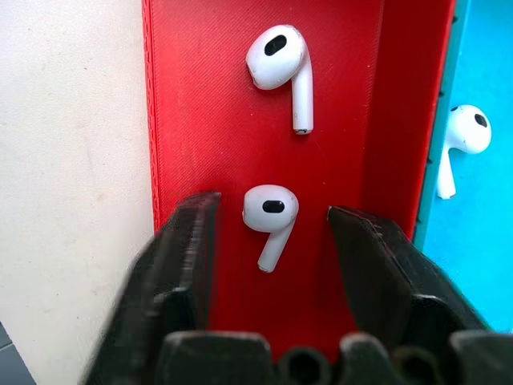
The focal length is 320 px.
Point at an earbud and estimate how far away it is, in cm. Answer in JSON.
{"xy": [278, 56], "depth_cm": 8.5}
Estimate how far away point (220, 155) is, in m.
0.102
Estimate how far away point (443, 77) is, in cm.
7.4
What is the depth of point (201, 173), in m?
0.103
